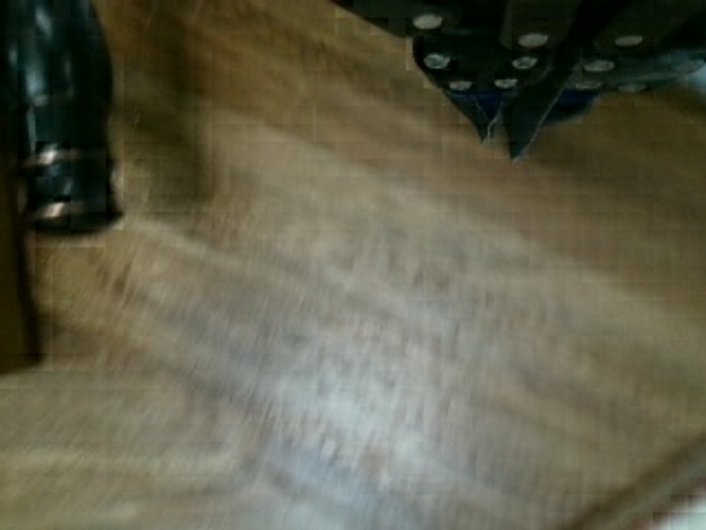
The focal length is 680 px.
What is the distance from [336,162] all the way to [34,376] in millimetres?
126

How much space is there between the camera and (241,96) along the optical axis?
23.4 cm

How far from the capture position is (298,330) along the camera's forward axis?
0.742 ft

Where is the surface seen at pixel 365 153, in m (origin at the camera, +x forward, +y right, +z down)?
(0.227, 0.004, -0.037)

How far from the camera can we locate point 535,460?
0.21m

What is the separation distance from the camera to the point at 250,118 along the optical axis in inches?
9.16

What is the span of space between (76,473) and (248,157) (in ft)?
0.39

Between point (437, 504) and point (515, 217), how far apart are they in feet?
0.31

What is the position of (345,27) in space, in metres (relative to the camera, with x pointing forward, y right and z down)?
(0.230, -0.003, -0.080)

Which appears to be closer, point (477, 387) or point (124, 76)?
point (477, 387)

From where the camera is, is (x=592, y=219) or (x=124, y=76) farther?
(x=124, y=76)

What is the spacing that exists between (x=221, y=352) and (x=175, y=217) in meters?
0.05

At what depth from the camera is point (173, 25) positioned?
23.8cm

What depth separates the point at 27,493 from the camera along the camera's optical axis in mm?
232

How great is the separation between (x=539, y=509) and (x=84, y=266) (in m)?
0.17

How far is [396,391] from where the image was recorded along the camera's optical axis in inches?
8.70

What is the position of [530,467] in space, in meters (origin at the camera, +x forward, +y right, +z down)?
(0.214, 0.056, 0.064)

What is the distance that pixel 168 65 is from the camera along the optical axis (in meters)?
0.24

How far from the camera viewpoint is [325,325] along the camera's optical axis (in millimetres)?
225

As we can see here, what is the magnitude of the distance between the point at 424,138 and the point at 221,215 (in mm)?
73
